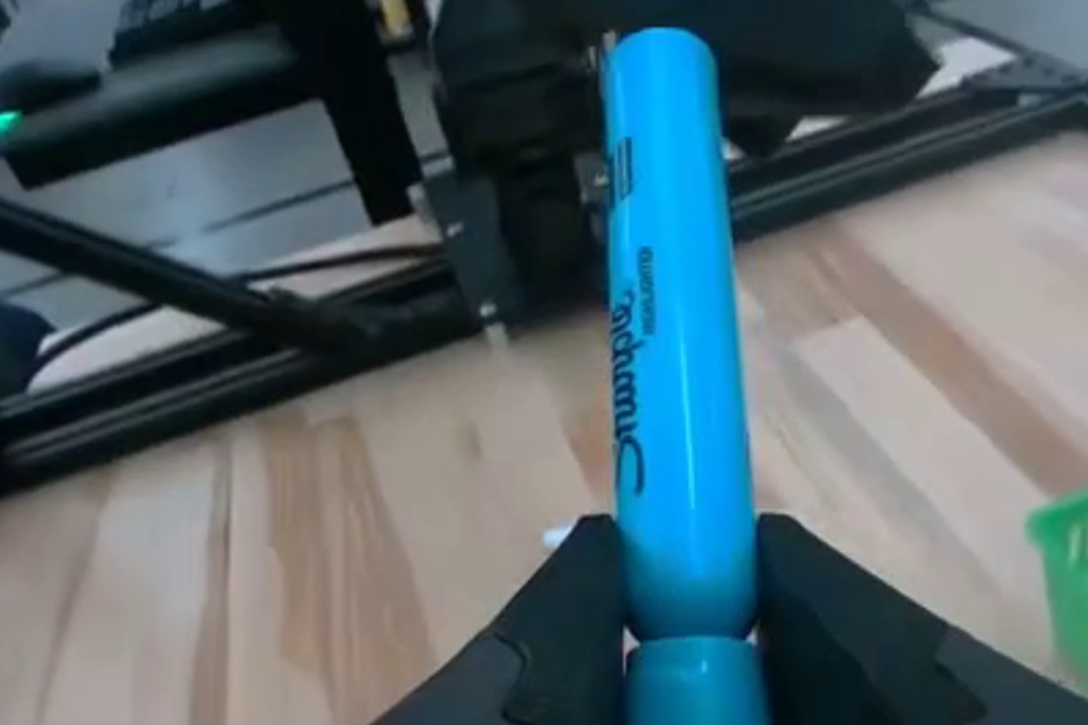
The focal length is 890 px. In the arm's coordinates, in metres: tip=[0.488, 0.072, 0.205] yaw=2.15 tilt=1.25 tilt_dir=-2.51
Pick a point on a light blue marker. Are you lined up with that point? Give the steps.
Light blue marker: at (665, 365)
Going straight down, the gripper lands at: (686, 542)
Gap right in the picture: about 0.000 m
Gap up in the picture: about 0.013 m
Picture right, in the arm's axes = (cos(yaw), sin(yaw)) = (cos(2.15), sin(2.15)) = (-0.547, 0.837)
Picture up, in the arm's axes = (-sin(yaw), cos(yaw)) = (-0.837, -0.547)
Move = gap right * picture right + gap up * picture up = 0.000 * (-0.547, 0.837) + 0.013 * (-0.837, -0.547) = (-0.011, -0.007) m
Target = tip + move = (0.488, 0.072) + (-0.011, -0.007) = (0.477, 0.065) m
Distance to move = sqrt((-0.011)^2 + (-0.007)^2) = 0.013 m
Lined up (within 0.02 m)? 0.013 < 0.02, so yes
